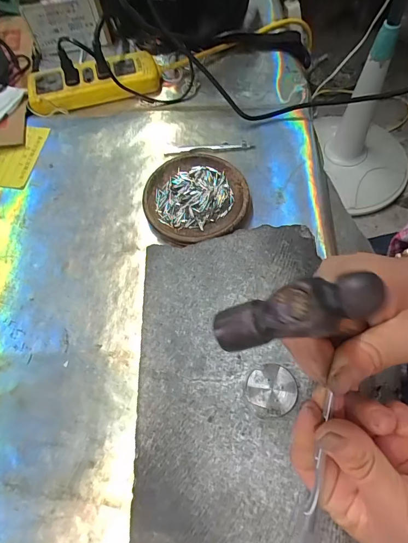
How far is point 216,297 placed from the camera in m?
0.30

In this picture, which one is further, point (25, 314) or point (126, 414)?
point (25, 314)

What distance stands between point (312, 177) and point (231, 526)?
33.8 cm

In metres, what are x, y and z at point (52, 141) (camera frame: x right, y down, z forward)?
(-0.192, -0.164, 0.456)

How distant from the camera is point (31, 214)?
0.41 m

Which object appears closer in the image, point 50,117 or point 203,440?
point 203,440

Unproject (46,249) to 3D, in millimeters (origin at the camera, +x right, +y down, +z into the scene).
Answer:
(-172, -24, 393)

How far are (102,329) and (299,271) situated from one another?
195 mm

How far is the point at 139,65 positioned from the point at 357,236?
363mm

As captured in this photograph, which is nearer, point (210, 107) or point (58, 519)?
point (58, 519)

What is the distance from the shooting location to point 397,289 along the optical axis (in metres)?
0.19

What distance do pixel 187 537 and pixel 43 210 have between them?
350mm

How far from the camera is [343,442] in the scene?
180 mm

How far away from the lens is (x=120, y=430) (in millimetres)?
311

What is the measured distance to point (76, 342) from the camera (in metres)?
0.35

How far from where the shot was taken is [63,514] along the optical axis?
0.29m

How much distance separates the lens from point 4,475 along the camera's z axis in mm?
301

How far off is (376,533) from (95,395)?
0.768ft

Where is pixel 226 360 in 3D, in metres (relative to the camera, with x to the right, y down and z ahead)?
(0.017, 0.068, 0.276)

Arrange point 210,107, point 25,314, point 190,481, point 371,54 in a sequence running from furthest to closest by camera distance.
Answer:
point 371,54 > point 210,107 > point 25,314 > point 190,481

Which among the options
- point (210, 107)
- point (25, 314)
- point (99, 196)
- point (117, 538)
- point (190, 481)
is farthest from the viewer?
point (210, 107)

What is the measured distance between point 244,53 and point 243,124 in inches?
6.20

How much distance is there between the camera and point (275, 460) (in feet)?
0.80
